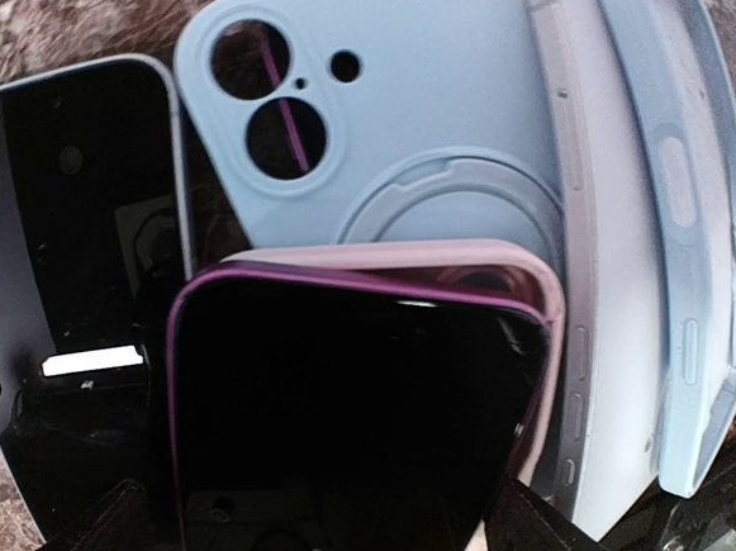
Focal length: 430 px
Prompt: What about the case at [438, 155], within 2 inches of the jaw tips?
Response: No

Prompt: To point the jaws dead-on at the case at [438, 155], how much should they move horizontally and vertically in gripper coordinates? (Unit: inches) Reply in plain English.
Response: Shift 0.9 inches right and 3.0 inches up.

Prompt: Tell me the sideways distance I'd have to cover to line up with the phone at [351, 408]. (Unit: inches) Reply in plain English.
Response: Just about 0.2 inches right.

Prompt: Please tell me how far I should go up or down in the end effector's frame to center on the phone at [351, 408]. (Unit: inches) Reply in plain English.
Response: A correction of 1.2 inches up.

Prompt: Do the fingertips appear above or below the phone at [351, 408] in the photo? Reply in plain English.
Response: The fingertips appear below the phone at [351, 408] in the photo.

